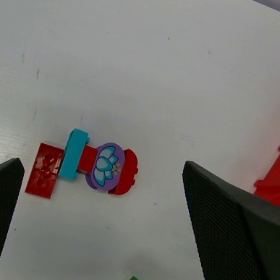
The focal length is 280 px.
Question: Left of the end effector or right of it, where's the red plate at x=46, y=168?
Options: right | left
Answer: left

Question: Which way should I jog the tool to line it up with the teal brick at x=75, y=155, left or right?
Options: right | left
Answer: left

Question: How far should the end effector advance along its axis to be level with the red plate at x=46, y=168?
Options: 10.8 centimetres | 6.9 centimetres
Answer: 10.8 centimetres

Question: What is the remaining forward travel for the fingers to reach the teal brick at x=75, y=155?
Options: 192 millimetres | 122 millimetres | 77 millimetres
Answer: 122 millimetres

